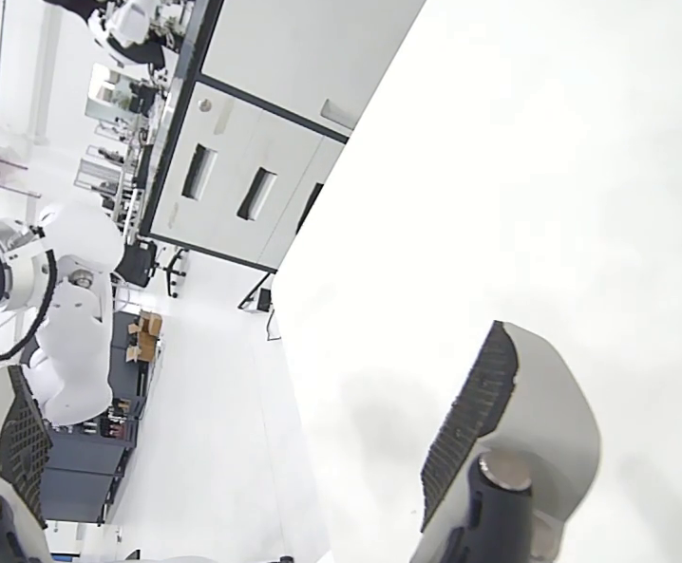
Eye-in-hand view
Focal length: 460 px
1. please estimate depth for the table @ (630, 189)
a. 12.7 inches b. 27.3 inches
a
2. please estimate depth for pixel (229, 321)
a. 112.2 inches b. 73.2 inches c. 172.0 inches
a
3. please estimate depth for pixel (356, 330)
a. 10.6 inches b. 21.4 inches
b
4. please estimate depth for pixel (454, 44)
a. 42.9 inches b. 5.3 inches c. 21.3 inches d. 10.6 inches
c
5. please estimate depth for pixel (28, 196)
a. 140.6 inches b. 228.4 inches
b
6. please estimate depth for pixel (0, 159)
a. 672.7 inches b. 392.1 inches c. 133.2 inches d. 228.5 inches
d
